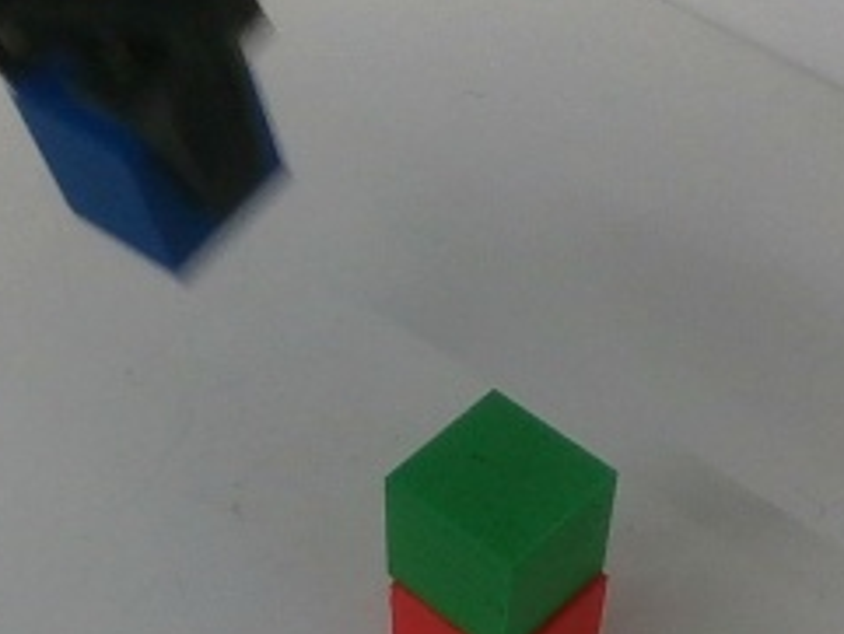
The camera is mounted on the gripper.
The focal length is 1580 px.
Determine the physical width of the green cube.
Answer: roughly 6.7 cm
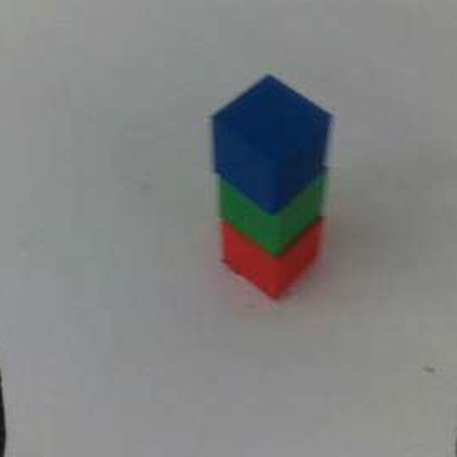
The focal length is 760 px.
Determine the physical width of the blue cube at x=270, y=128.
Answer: roughly 6.6 cm
